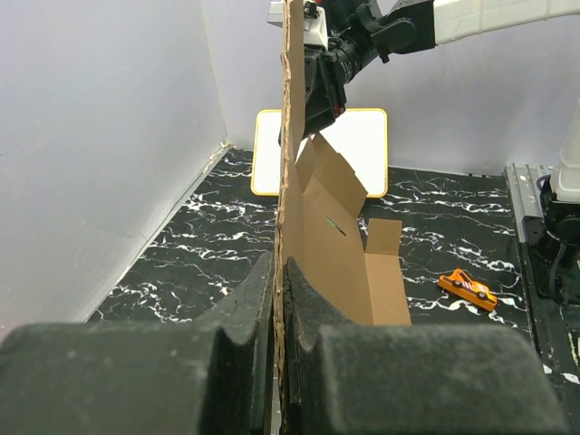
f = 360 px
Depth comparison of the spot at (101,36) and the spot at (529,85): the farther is the spot at (529,85).
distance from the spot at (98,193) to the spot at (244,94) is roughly 481 mm
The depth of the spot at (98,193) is 649 mm.
